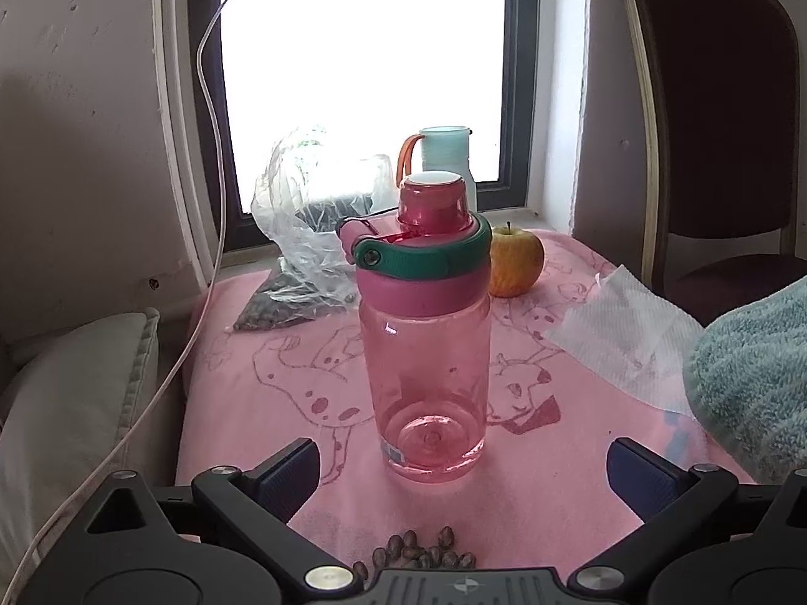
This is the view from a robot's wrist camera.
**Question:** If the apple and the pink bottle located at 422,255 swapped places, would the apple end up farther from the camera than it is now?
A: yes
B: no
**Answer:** B

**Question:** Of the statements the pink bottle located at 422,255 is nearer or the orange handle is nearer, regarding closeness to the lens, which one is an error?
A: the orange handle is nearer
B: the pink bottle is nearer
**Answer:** A

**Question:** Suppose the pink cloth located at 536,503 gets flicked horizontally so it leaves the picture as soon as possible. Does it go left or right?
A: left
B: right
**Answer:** B

